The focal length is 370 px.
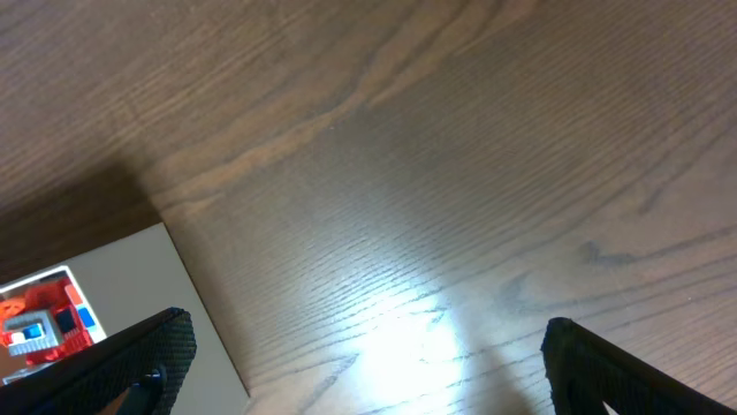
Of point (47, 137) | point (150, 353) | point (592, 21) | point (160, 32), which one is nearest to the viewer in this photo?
point (150, 353)

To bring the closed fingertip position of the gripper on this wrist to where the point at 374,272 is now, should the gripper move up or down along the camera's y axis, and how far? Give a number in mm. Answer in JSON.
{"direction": "down", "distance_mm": 22}

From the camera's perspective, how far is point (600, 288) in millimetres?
306

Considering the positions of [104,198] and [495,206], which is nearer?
[495,206]

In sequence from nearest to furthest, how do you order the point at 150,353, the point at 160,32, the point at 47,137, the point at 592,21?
1. the point at 150,353
2. the point at 592,21
3. the point at 160,32
4. the point at 47,137

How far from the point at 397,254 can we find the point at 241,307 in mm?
149

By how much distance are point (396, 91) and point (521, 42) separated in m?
0.097

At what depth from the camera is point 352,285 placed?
0.322 m

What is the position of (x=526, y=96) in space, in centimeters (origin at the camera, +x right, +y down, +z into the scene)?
(12.2, -8.2, 28.0)

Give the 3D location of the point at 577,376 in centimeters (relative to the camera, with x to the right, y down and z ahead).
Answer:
(4.6, 3.7, 8.0)

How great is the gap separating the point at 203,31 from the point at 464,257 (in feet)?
0.901

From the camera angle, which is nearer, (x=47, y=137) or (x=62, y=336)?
(x=62, y=336)

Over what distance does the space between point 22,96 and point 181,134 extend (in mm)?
139

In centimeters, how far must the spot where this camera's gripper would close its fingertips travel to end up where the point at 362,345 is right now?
25.5

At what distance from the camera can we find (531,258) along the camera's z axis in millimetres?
306

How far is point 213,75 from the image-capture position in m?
0.295

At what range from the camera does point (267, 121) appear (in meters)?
0.299

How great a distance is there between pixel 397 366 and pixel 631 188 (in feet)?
0.794

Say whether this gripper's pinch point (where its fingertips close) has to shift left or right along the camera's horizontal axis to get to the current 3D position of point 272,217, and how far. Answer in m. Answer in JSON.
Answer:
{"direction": "left", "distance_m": 0.078}

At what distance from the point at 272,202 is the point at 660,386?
28.4 cm

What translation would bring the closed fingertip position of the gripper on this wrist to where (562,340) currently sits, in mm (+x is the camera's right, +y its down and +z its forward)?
(46, -4, -9)

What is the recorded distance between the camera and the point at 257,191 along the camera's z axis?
0.312m

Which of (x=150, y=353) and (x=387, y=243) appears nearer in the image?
(x=150, y=353)

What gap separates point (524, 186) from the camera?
0.294 meters

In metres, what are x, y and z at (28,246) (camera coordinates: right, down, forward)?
(-0.308, 0.037, 0.338)

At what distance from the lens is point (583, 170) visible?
288mm

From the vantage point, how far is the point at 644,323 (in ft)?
1.016
